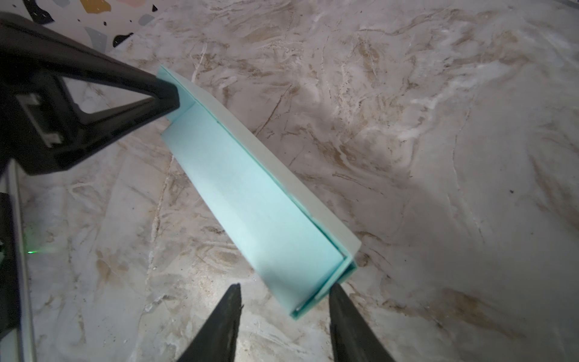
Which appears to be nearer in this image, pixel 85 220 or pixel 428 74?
pixel 428 74

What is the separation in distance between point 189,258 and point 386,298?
0.201 meters

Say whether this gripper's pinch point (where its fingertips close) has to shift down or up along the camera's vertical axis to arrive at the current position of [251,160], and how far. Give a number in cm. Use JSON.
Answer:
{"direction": "up", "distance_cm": 6.0}

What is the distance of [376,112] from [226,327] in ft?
0.789

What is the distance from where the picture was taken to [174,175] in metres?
0.265

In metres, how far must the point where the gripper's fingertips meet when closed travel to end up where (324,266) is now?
0.023

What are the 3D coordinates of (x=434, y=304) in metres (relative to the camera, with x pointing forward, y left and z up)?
(0.170, -0.125, -0.099)

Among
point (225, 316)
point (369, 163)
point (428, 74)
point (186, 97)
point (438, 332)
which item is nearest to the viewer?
point (225, 316)

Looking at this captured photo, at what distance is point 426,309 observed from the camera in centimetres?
17.0

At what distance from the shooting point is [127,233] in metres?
0.251

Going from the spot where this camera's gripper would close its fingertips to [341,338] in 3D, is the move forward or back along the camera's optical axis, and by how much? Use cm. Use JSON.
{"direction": "back", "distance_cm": 1.8}

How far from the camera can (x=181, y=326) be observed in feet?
0.669

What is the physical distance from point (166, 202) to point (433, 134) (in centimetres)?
31.6

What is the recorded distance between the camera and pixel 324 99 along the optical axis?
0.256m

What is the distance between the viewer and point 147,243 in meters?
0.241

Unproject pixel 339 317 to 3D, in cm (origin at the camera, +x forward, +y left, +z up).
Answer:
(7.7, -2.1, -4.9)

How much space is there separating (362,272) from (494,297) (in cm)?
10.1

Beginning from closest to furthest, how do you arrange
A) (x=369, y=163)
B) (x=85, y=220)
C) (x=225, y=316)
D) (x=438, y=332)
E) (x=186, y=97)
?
1. (x=225, y=316)
2. (x=186, y=97)
3. (x=438, y=332)
4. (x=369, y=163)
5. (x=85, y=220)

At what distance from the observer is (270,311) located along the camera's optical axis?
0.192 metres

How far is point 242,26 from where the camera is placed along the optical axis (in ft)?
1.095

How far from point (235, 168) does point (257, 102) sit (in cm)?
17.8

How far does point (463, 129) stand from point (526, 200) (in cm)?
7.8

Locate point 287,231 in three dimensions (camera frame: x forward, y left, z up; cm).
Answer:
(10.4, -0.1, -2.5)

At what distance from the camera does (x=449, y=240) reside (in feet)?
0.598

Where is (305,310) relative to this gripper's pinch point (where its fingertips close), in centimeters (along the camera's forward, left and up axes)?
(0.1, -1.1, -0.7)

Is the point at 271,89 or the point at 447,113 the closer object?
the point at 447,113
